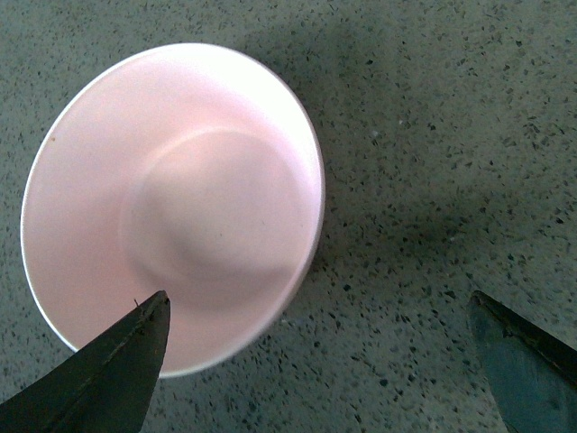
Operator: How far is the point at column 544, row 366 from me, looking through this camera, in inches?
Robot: 2.9 in
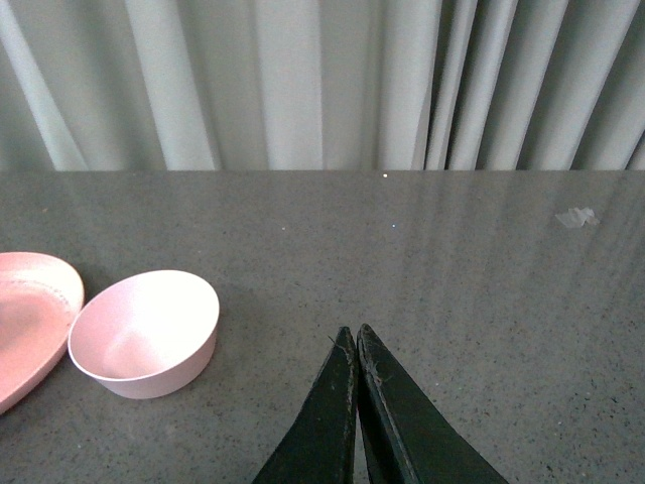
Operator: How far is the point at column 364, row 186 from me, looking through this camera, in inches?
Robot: 24.6 in
